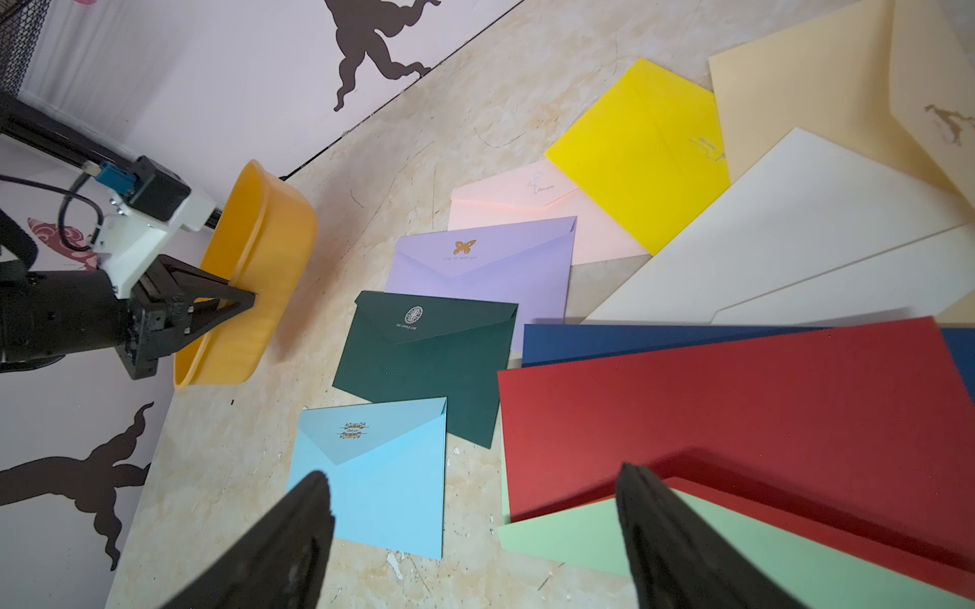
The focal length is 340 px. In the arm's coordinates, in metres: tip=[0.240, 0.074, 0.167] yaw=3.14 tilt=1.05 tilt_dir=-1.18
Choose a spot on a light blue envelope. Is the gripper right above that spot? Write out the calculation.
Light blue envelope: at (379, 485)
Going straight down, the gripper lands at: (615, 484)
Error right in the image ≈ -0.211 m
Error up in the image ≈ -0.004 m
Image right, in the arm's axes = (cos(yaw), sin(yaw)) = (cos(3.14), sin(3.14)) = (-1.000, 0.002)
Image up, in the arm's axes = (-sin(yaw), cos(yaw)) = (-0.002, -1.000)
Move = error right × image right + error up × image up = -0.211 × (-1.000, 0.002) + (-0.004) × (-0.002, -1.000) = (0.211, 0.004) m
Goal = tip + move = (0.240, 0.074) + (0.211, 0.004) = (0.451, 0.078) m
Length of the move = √(0.211² + 0.004²) = 0.211 m
Lined up (within 0.02 m)? 0.211 ≥ 0.02, so no
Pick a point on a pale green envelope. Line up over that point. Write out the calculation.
Pale green envelope: at (580, 533)
Going straight down, the gripper lands at: (615, 484)
Error right in the image ≈ -0.024 m
Error up in the image ≈ -0.025 m
Image right, in the arm's axes = (cos(yaw), sin(yaw)) = (cos(3.14), sin(3.14)) = (-1.000, 0.002)
Image up, in the arm's axes = (-sin(yaw), cos(yaw)) = (-0.002, -1.000)
Move = error right × image right + error up × image up = -0.024 × (-1.000, 0.002) + (-0.025) × (-0.002, -1.000) = (0.024, 0.025) m
Goal = tip + move = (0.240, 0.074) + (0.024, 0.025) = (0.264, 0.099) m
Length of the move = √(0.024² + 0.025²) = 0.035 m
Already lined up (within 0.02 m)? 0.035 ≥ 0.02, so no
